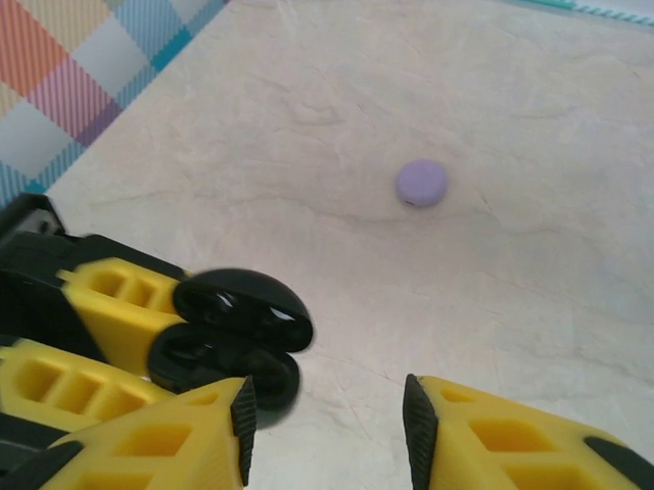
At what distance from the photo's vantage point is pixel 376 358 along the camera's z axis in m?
0.354

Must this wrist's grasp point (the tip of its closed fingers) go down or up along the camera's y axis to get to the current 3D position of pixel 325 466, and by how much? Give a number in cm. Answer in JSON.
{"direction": "down", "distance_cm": 14.6}

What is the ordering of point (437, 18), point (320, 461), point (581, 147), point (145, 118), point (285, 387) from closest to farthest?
point (285, 387)
point (320, 461)
point (581, 147)
point (437, 18)
point (145, 118)

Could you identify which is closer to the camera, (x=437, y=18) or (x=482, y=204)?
(x=482, y=204)

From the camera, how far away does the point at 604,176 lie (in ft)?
1.211

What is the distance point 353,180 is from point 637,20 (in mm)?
356

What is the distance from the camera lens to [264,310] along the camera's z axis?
12.5 centimetres

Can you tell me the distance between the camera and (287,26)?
22.83 inches

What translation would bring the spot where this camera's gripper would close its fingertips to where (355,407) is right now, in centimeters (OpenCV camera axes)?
(2.7, 10.3, 24.9)

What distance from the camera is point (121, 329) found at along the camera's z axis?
0.433 feet

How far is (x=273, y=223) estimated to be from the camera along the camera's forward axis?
1.453ft

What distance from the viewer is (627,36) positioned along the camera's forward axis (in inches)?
16.77

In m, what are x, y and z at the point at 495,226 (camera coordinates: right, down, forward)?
(0.163, -0.019, 0.377)

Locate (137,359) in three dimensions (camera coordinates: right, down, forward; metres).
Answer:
(-0.067, 0.041, 0.146)

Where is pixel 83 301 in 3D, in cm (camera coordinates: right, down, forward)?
(-7.6, 1.8, 12.7)

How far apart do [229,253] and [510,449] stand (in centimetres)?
39.6

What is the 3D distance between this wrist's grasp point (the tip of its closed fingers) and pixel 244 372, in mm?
35

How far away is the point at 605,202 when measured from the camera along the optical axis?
1.178 feet

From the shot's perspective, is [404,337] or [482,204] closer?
[404,337]

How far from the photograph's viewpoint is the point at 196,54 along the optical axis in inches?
23.92

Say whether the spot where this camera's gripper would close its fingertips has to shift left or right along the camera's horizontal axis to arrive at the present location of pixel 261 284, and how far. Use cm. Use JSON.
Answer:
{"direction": "left", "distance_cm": 2.1}

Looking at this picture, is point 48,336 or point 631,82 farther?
point 631,82

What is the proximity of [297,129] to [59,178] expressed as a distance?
358mm

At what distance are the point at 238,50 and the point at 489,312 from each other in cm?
49.9

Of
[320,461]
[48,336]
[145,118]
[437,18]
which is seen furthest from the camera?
[145,118]

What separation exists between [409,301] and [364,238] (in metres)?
0.079

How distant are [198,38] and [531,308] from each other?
603 millimetres
